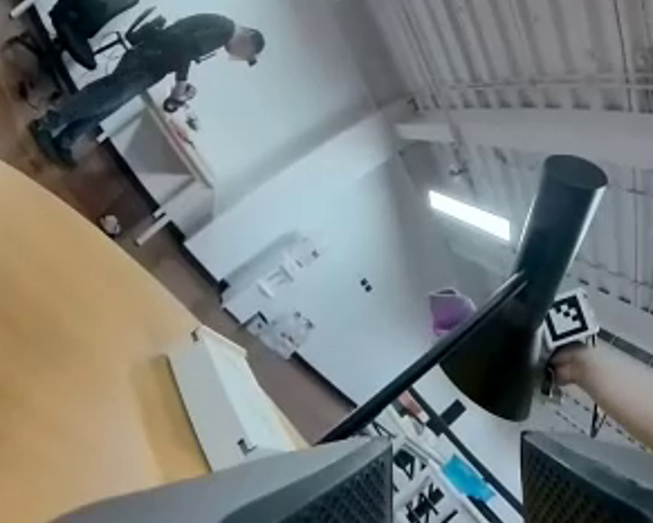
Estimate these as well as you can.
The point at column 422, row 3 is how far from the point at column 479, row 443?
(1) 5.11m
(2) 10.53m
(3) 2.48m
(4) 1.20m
(1)
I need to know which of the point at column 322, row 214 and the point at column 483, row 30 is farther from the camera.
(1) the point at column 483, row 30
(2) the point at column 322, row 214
(2)
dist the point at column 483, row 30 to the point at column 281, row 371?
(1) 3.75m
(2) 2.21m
(1)
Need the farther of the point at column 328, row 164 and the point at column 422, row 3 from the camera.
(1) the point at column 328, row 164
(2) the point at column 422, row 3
(1)
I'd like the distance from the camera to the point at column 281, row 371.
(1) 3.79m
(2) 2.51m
(1)
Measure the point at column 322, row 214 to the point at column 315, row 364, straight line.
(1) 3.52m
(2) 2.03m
(2)
